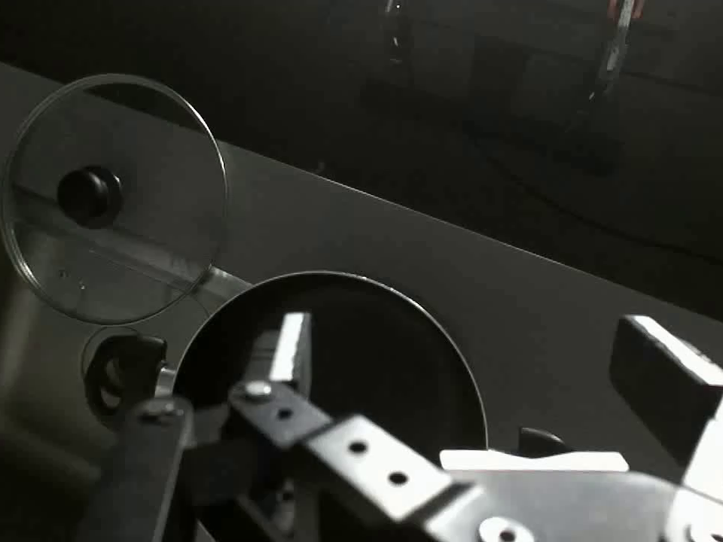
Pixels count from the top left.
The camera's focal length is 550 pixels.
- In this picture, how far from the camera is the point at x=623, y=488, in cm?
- 9.1 centimeters.
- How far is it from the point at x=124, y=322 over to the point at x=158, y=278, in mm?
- 56 millimeters.
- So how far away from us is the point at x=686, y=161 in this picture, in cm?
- 113.8 centimeters.
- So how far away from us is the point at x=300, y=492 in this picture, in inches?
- 3.8 inches.
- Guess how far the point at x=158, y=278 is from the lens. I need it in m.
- 0.549 meters.
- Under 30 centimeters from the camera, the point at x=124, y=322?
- No.
